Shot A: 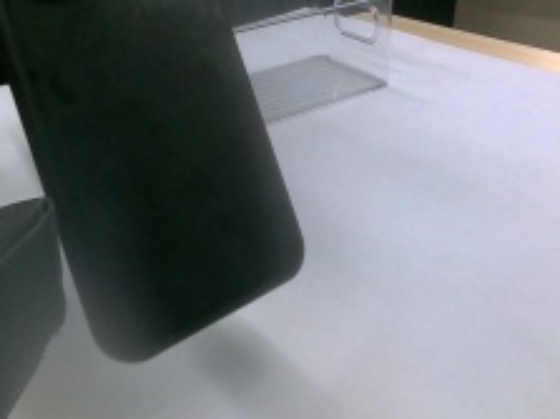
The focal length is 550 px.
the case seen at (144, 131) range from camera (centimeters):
15
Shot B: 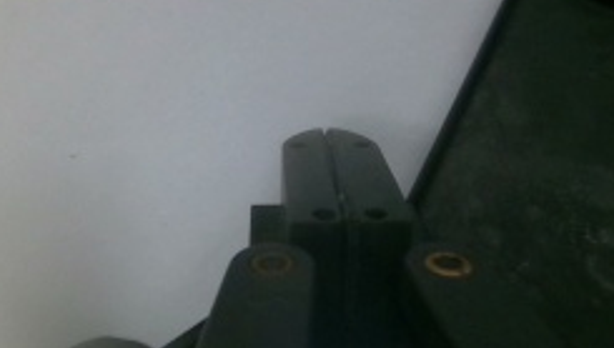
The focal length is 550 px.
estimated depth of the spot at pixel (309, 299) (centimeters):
6
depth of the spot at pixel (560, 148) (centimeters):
11
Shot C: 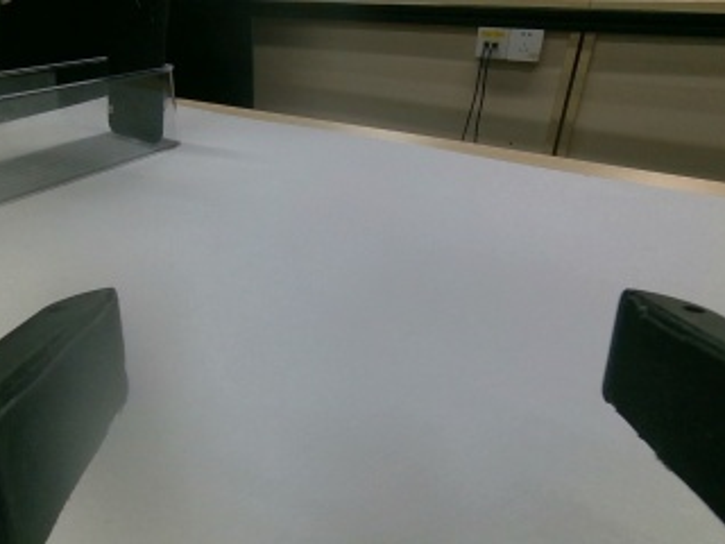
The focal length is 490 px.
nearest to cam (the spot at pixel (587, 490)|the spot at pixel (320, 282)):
spot at pixel (587, 490)
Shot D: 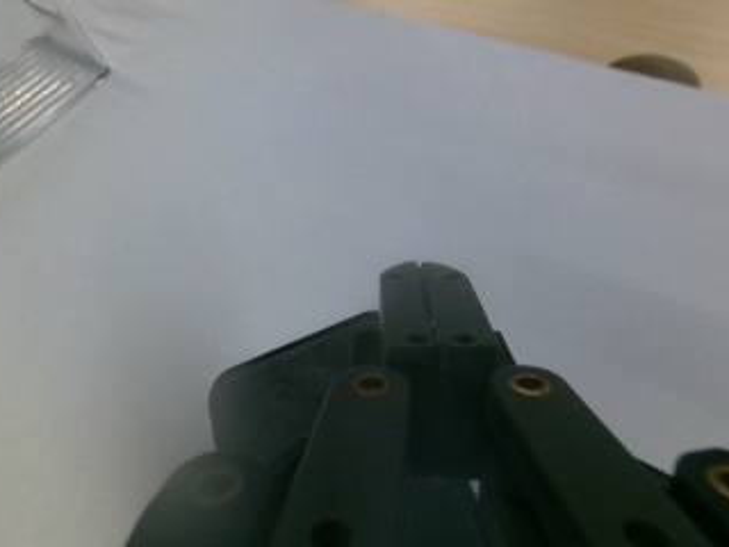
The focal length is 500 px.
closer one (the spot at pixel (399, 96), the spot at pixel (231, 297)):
spot at pixel (231, 297)
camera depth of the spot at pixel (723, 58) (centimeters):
26
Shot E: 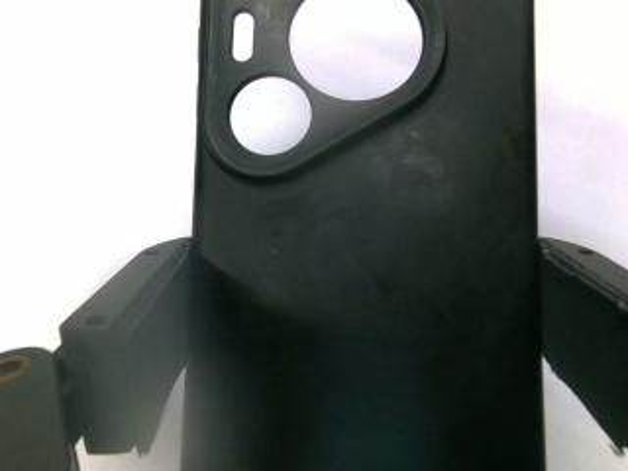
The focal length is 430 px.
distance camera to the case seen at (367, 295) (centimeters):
8
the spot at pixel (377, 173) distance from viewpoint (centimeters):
8
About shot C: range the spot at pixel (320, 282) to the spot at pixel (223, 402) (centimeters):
9
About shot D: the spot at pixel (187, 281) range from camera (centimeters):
23
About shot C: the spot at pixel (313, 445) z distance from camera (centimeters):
17
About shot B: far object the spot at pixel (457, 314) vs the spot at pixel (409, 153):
spot at pixel (409, 153)
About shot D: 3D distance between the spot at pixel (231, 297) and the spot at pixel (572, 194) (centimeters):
16
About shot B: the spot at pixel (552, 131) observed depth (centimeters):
11
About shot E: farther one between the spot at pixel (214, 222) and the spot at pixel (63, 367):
spot at pixel (214, 222)
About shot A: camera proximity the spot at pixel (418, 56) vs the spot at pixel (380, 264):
spot at pixel (380, 264)
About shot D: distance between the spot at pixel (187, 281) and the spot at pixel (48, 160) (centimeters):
14
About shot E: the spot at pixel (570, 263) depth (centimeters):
8
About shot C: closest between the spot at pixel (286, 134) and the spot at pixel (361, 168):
spot at pixel (361, 168)
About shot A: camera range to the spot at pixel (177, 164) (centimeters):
16
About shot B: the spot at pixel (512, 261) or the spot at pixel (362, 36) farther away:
spot at pixel (362, 36)
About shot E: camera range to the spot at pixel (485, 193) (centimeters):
8
